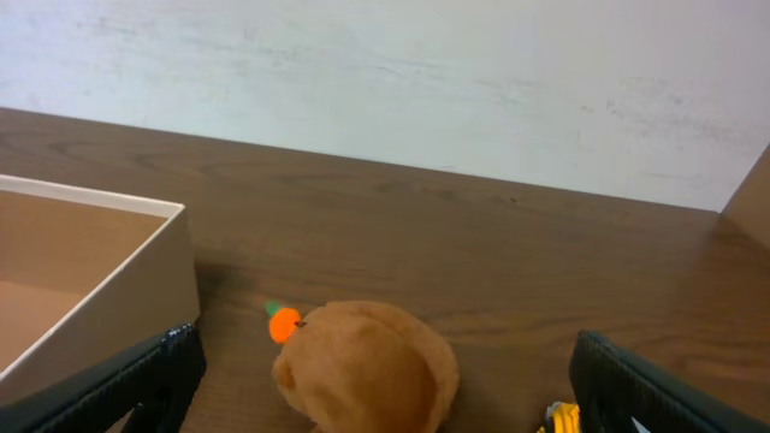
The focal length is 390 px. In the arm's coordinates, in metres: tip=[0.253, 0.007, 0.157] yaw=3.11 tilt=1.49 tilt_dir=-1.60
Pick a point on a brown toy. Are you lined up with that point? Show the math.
Brown toy: pixel (367, 373)
Where the gripper would land if lowered straight down: below the image
Gap right in the image ≈ 0.000 m
Gap up in the image ≈ 0.067 m
Image right, in the arm's axes = (cos(yaw), sin(yaw)) = (cos(3.11), sin(3.11)) = (-1.000, 0.032)
Image up, in the arm's axes = (-sin(yaw), cos(yaw)) = (-0.032, -1.000)
Move = gap right * image right + gap up * image up = 0.000 * (-1.000, 0.032) + 0.067 * (-0.032, -1.000) = (-0.002, -0.067) m
New position = tip + move = (0.253, 0.007) + (-0.002, -0.067) = (0.251, -0.060) m
Distance to move = sqrt((-0.002)^2 + (-0.067)^2) = 0.067 m
Lined up (within 0.02 m)? 0.067 >= 0.02, so no
